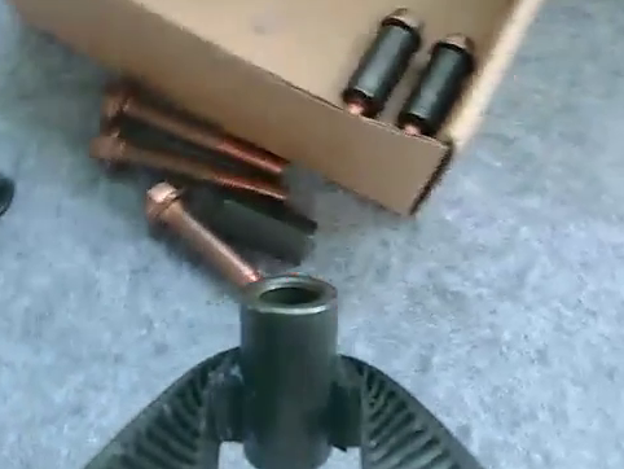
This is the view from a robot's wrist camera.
The z-distance from the camera to the dark sleeve at pixel (266,224) is 223 mm.
Along the camera's viewing axis, the surface at (610,288) is 223 mm out.
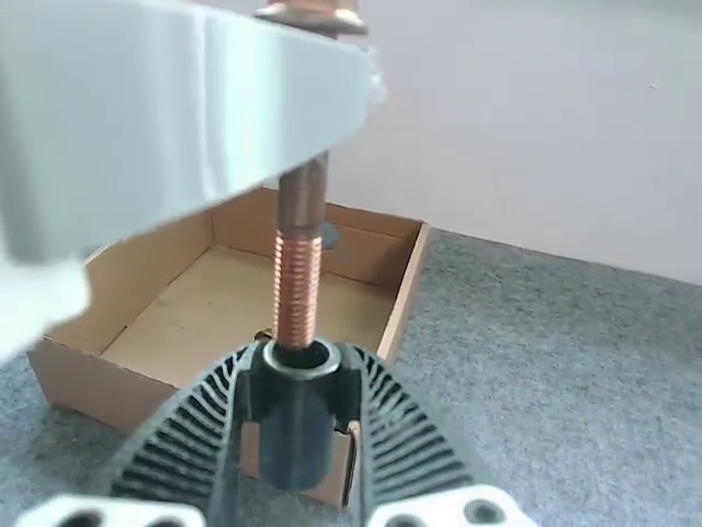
The z-distance from the camera to the surface at (383,392) is 105 mm.
Along the camera's viewing axis, the dark sleeve at pixel (293,422) is 112 mm out.
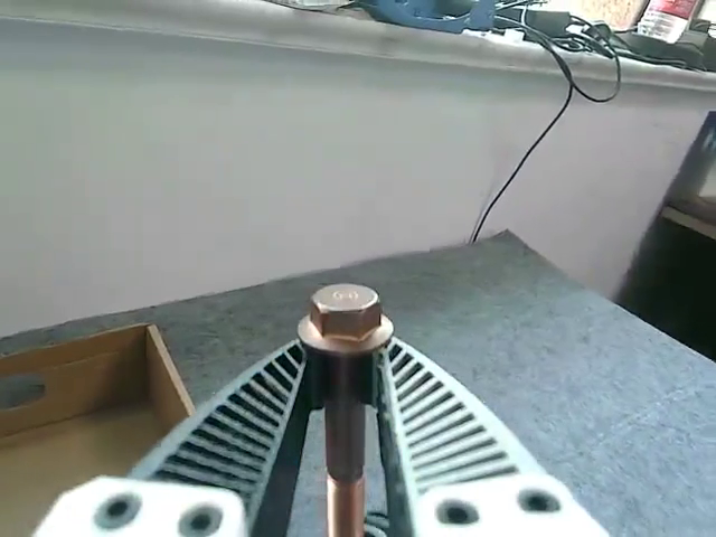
The z-distance from the camera to the copper bolt at pixel (345,336) is 119 mm.
Along the camera's viewing axis, the surface at (680,283) is 1189 mm out.
